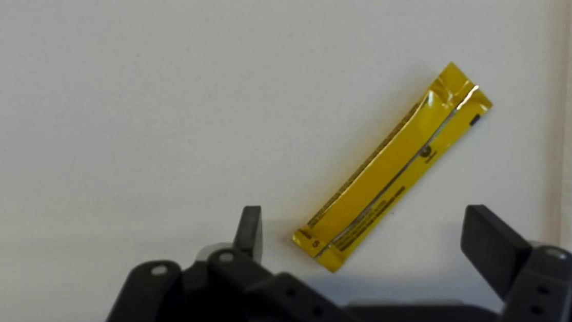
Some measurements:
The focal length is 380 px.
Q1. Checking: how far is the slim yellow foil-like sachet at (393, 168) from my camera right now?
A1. 6.7 in

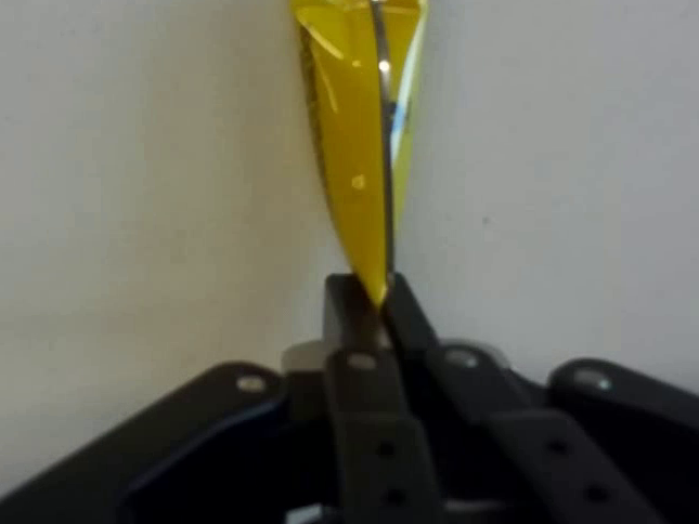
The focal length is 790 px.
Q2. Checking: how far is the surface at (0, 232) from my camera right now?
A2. 6.3 in

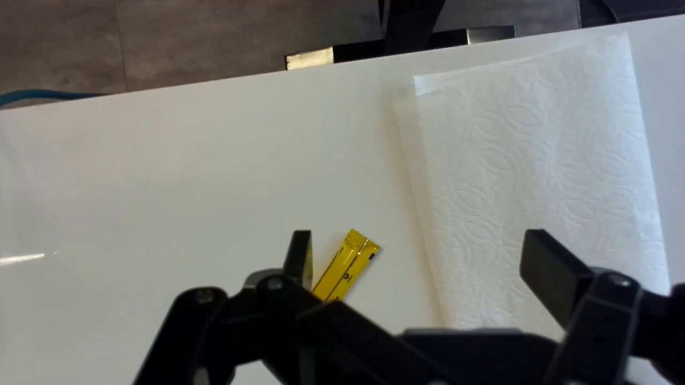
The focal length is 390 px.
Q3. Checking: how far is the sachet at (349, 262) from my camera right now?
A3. 12.9 in

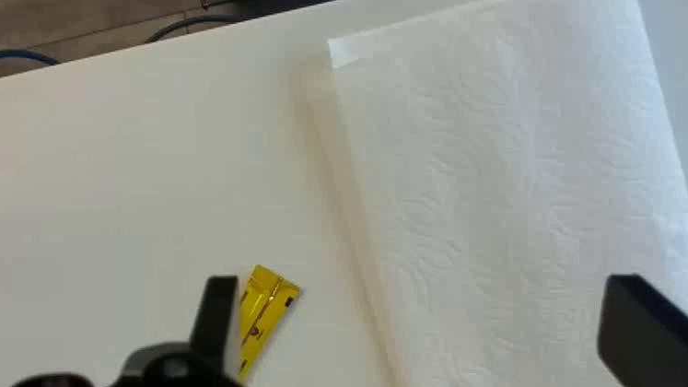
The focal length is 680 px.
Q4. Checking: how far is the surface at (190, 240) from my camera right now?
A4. 15.7 in

